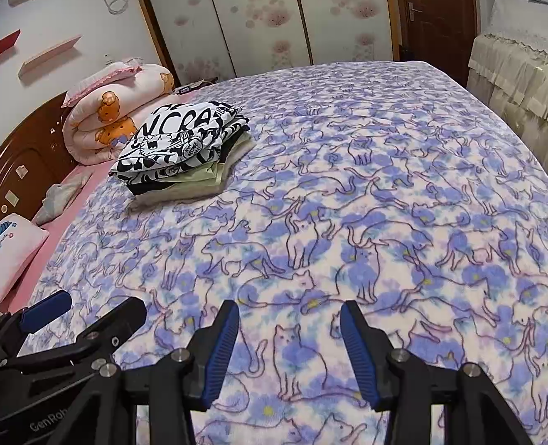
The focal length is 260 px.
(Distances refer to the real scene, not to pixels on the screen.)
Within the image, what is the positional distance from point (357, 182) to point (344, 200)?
54 mm

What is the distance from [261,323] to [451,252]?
0.292 meters

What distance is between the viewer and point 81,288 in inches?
17.82

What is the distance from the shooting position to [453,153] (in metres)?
0.456

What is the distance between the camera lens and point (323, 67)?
1.205 m

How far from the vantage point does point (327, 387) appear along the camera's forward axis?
23.4 cm

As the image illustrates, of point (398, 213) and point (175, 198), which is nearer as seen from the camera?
point (398, 213)

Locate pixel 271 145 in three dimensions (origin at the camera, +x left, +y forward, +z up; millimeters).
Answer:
(8, 643, 203)

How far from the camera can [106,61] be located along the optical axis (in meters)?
1.333

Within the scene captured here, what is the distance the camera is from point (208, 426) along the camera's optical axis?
222mm

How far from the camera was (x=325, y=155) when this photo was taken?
54.4 centimetres

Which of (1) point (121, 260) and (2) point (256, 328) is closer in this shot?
(2) point (256, 328)

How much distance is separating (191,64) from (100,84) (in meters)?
1.411

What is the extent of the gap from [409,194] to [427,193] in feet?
0.117

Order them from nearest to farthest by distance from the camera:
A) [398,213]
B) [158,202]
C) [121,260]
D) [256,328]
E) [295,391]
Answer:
[295,391] < [256,328] < [398,213] < [121,260] < [158,202]

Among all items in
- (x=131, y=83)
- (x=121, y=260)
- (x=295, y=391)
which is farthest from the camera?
(x=131, y=83)

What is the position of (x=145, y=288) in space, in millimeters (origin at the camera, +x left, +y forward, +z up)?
(236, 406, -116)

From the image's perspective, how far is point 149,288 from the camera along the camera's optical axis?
1.324ft

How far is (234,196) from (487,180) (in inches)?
20.92

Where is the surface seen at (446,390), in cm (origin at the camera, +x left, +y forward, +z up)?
(-5.8, 5.7, -5.7)

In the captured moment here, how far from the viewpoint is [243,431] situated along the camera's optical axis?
0.689ft

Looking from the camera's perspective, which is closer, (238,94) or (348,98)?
(348,98)

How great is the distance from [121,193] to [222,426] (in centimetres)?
71.6
